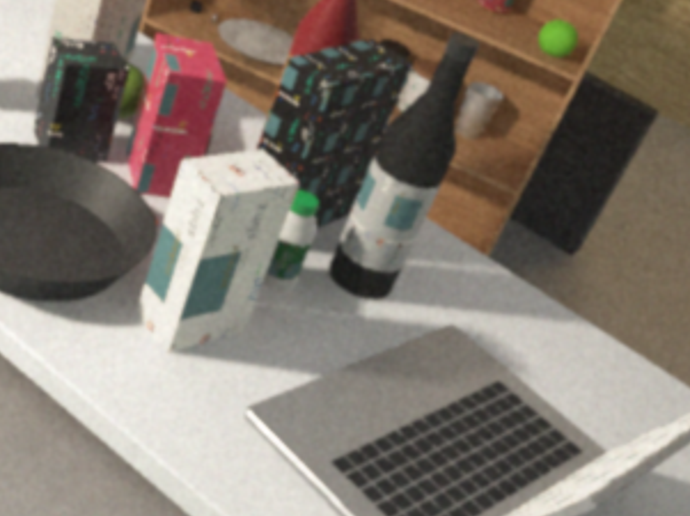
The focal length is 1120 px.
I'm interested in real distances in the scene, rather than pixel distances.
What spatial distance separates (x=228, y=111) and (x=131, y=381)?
59.0 cm

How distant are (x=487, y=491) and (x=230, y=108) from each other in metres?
0.695

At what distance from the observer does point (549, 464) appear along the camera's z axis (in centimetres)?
110.0

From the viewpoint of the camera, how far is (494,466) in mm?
1070

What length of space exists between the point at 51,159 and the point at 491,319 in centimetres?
52.9

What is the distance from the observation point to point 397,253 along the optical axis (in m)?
1.221

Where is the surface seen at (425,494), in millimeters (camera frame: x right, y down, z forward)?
(71, 211, 1004)

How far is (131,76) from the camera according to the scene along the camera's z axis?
1.353m

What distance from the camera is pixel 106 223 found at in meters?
1.187

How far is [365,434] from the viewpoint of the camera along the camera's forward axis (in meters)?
1.042

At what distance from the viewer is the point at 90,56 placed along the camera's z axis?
1.224 m

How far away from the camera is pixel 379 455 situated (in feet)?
3.358

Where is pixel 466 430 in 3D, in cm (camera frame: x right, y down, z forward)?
(11.7, 16.7, 109.9)
